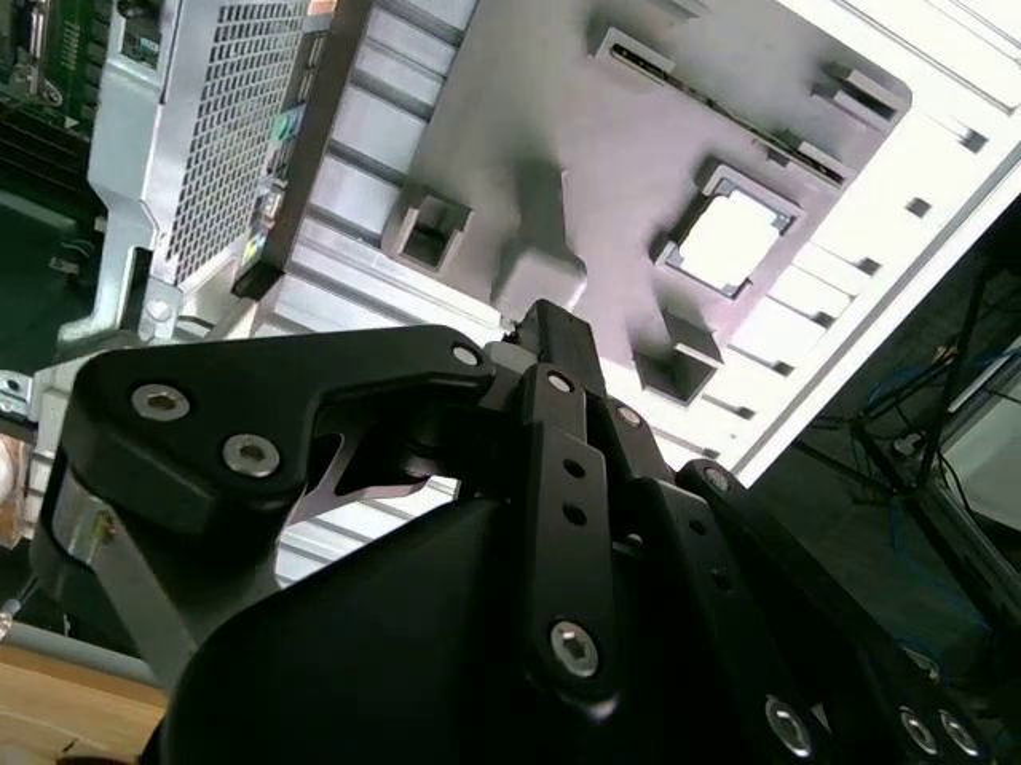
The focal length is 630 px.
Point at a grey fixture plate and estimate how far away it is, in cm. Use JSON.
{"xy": [530, 96], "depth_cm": 32.4}
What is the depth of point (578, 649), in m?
0.067
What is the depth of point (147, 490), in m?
0.071
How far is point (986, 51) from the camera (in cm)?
31.1
